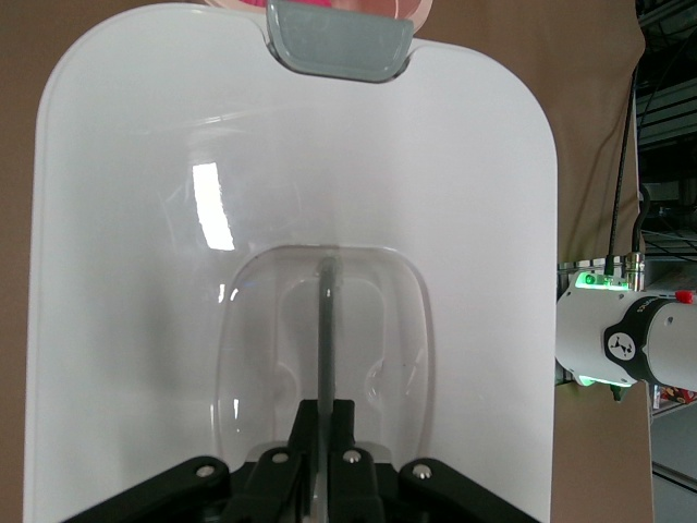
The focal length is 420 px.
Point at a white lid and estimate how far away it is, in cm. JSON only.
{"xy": [131, 274], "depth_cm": 17.1}
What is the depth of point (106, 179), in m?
0.17
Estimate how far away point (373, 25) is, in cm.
17.9
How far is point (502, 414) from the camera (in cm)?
19.9
